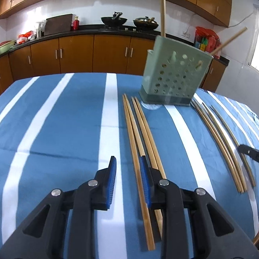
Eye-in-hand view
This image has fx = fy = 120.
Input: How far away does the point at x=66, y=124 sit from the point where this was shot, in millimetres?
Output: 179 mm
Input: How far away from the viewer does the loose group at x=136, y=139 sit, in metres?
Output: 0.18 m
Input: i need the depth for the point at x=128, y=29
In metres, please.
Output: 1.07 m
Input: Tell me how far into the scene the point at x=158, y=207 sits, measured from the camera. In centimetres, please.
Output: 6 cm
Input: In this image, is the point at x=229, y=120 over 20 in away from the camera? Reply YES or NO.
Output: NO
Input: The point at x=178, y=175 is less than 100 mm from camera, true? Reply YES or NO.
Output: NO
